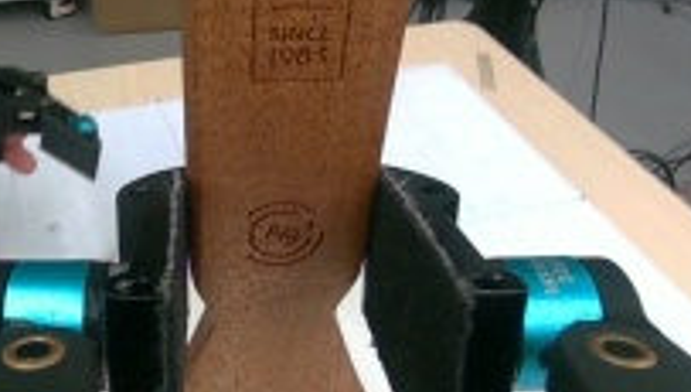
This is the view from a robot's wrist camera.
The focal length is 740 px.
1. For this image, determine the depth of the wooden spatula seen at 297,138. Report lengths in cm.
9.3 centimeters.
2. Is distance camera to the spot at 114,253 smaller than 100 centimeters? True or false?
True.
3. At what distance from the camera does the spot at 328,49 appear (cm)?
8.8 centimeters.
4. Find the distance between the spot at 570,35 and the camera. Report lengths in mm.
2186 millimeters.
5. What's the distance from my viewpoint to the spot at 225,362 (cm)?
11.3 centimeters.
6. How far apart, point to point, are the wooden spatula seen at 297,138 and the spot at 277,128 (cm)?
0.3 centimeters.
